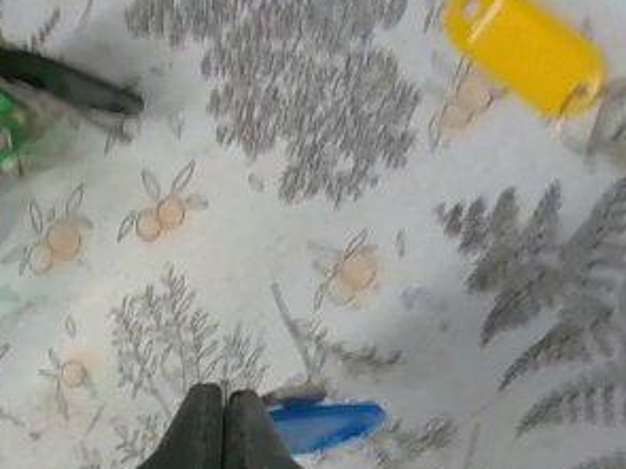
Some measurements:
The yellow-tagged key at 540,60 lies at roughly 23.2 cm from the camera.
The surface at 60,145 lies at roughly 26.6 cm from the camera.
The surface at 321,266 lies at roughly 24.3 cm from the camera.
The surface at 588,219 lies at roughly 23.2 cm from the camera.
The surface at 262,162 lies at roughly 25.2 cm from the camera.
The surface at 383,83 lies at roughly 25.0 cm from the camera.
